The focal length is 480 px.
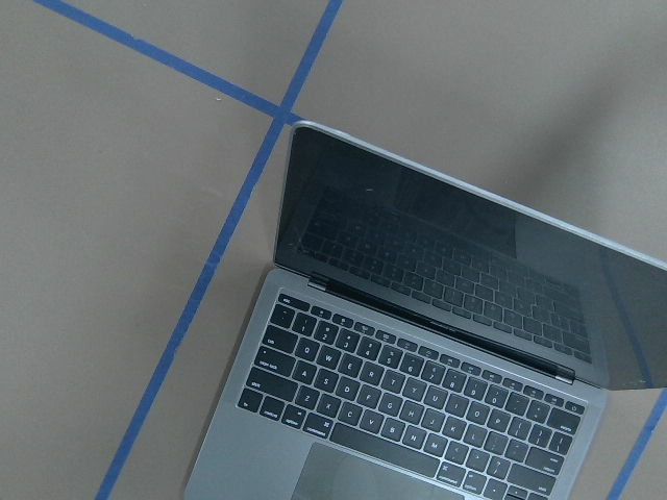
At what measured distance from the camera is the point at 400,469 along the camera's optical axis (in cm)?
40.6

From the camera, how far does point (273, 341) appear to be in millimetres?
400

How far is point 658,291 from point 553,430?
0.223 meters

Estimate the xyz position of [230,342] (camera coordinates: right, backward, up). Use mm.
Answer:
(-86, -405, -76)

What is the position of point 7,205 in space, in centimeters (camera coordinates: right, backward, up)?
(-26.8, -39.6, 3.8)

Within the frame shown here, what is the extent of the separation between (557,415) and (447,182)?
0.298 metres

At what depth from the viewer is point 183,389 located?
1.332 feet

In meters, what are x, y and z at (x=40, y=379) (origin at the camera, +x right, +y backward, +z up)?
(-0.245, -0.403, -0.107)

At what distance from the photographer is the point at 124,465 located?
408mm

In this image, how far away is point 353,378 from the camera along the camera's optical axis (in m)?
0.403

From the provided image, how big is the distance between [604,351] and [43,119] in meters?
0.463

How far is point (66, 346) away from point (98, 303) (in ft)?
0.148

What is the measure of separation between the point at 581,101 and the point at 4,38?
1.565 ft

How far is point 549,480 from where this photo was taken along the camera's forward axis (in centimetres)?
40.9

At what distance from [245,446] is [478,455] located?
0.196m

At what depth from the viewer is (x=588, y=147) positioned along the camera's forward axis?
0.406m

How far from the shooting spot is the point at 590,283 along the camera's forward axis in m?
0.248

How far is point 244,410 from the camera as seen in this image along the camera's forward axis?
1.318ft
